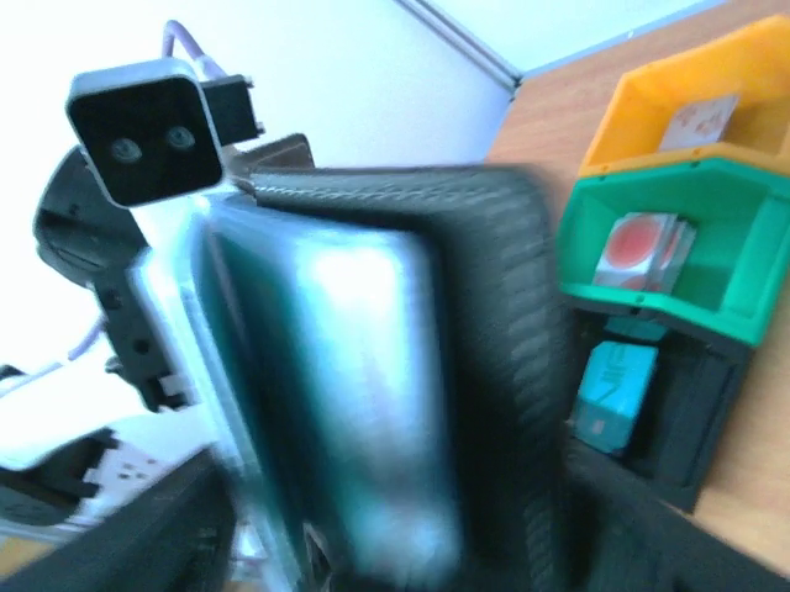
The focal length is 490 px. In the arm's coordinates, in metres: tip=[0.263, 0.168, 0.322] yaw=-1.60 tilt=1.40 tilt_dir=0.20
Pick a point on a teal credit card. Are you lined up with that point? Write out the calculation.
Teal credit card: pixel (619, 373)
Spot straight below the gripper: (394, 464)
Error right in the picture ≈ -0.074 m, ignoring height (the point only appears right of the landing spot because of the viewpoint)
Error up in the picture ≈ 0.211 m
Picture right, in the arm's axes = (cos(yaw), sin(yaw)) = (cos(-1.60), sin(-1.60)) = (-0.029, -1.000)
Picture up, in the arm's axes = (-sin(yaw), cos(yaw)) = (1.000, -0.029)
Move = error right · picture right + error up · picture up = -0.074 · (-0.029, -1.000) + 0.211 · (1.000, -0.029) = (0.213, 0.068) m
New position = tip + move = (0.263, 0.168) + (0.213, 0.068) = (0.476, 0.236) m
Distance to move = √(0.213² + 0.068²) = 0.224 m
Lined up (within 0.02 m)? 0.224 ≥ 0.02, so no
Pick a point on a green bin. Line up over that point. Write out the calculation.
Green bin: pixel (756, 222)
Spot straight below the gripper: (394, 464)
Error right in the picture ≈ 0.072 m
Error up in the picture ≈ 0.236 m
Picture right, in the arm's axes = (cos(yaw), sin(yaw)) = (cos(-1.60), sin(-1.60)) = (-0.029, -1.000)
Picture up, in the arm's axes = (-sin(yaw), cos(yaw)) = (1.000, -0.029)
Move = error right · picture right + error up · picture up = 0.072 · (-0.029, -1.000) + 0.236 · (1.000, -0.029) = (0.234, -0.079) m
New position = tip + move = (0.263, 0.168) + (0.234, -0.079) = (0.497, 0.089) m
Distance to move = √(0.234² + (-0.079)²) = 0.247 m
Already lined up (within 0.02 m)? 0.247 ≥ 0.02, so no
